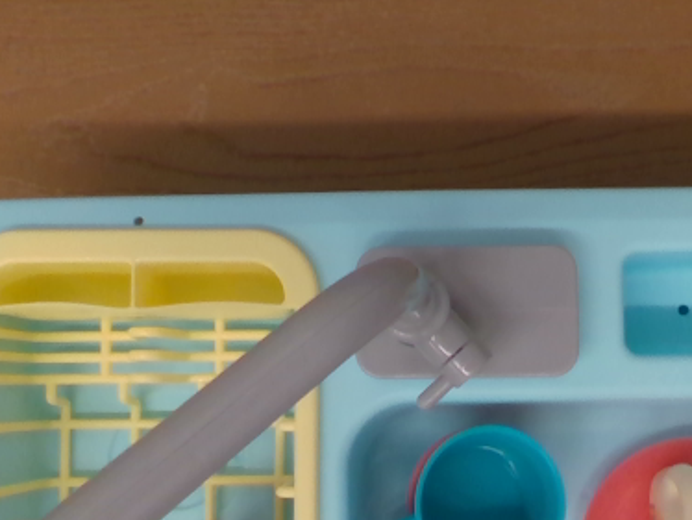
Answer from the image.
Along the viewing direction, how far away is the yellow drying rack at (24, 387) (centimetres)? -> about 48.2 centimetres
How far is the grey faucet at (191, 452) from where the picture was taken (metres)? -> about 0.255 metres
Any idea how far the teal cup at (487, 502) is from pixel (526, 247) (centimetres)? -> about 11.4 centimetres
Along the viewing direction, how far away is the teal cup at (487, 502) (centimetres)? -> about 46.2 centimetres
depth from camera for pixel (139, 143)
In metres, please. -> about 0.560 metres
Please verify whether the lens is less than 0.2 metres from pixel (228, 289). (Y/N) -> N
